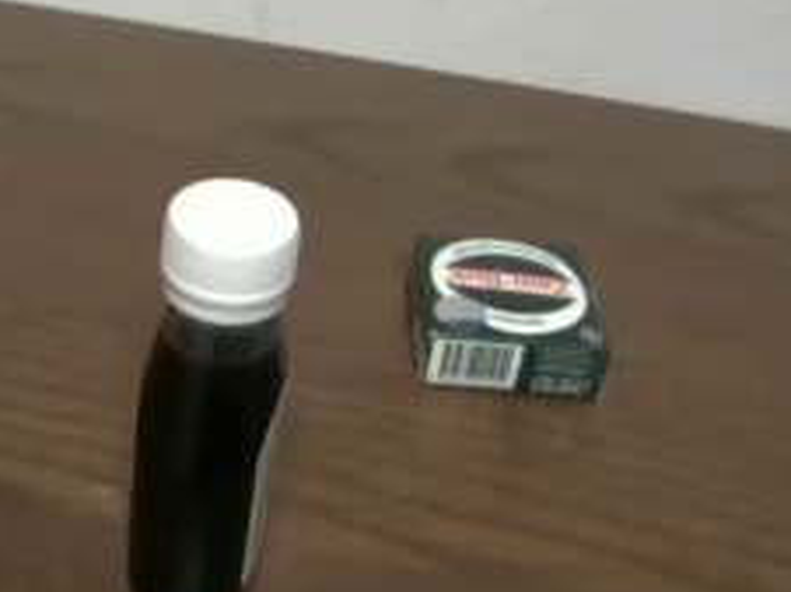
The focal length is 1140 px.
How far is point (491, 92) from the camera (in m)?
0.60
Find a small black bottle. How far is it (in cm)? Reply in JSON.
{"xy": [211, 394], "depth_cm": 25.8}
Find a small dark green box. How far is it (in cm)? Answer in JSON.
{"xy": [509, 327], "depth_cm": 37.9}
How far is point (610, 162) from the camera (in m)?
0.55
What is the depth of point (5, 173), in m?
0.47
